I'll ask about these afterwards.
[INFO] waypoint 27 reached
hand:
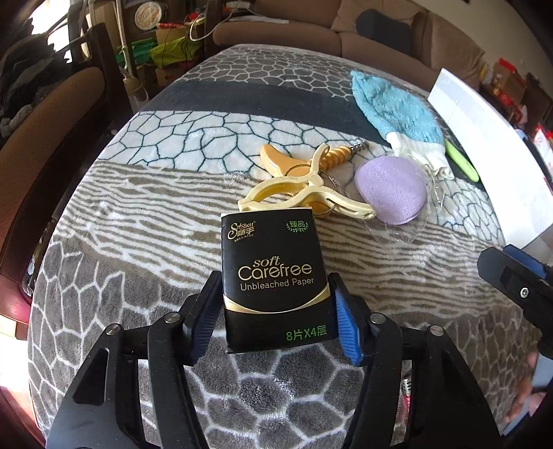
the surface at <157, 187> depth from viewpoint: 149 millimeters.
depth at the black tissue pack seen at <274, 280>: 96 millimeters.
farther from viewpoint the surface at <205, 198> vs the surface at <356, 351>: The surface at <205, 198>.
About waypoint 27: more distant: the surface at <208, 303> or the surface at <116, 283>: The surface at <116, 283>.
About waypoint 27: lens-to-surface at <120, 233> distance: 126 millimeters.
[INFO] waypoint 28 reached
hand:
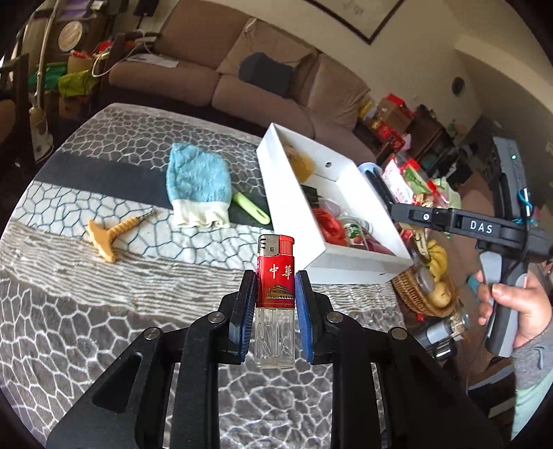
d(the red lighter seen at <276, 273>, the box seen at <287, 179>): 289 millimeters.
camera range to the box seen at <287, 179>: 386 millimeters.
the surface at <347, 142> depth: 1329 millimeters.
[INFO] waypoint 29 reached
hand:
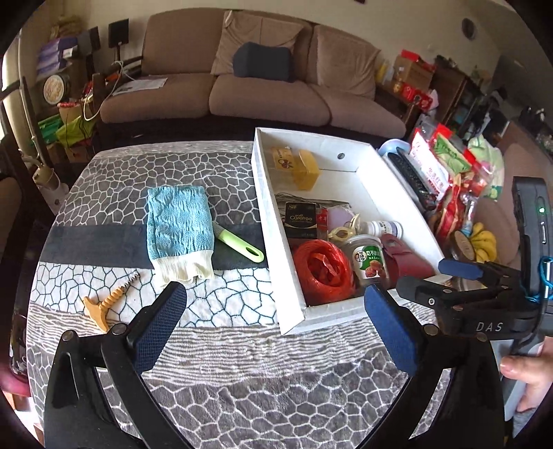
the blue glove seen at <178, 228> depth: 348 millimeters.
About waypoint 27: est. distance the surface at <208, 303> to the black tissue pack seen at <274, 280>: 32 millimeters.
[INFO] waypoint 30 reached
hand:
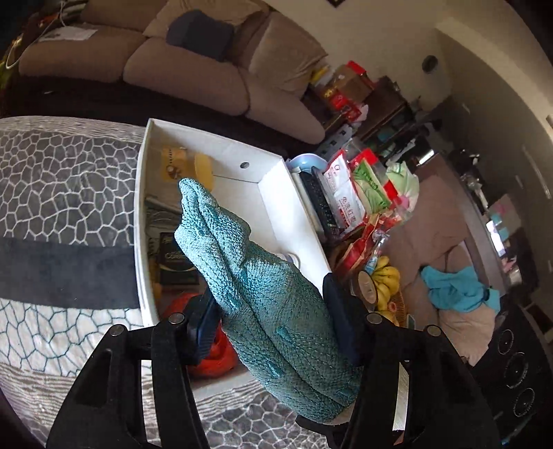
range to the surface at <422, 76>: 1829 millimeters.
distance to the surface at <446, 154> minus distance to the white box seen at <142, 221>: 1230 millimeters.
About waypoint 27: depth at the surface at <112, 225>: 129 millimeters.
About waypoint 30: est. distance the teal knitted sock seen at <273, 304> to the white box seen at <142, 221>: 183 millimeters.
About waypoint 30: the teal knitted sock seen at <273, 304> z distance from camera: 94 millimeters.
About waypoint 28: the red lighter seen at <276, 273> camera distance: 118 millimeters.
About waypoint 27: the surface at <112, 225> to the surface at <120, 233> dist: 12 millimeters.
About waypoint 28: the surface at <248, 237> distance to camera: 371 millimeters.
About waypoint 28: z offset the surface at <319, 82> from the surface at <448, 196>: 221 millimeters.
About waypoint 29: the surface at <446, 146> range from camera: 458 millimeters.
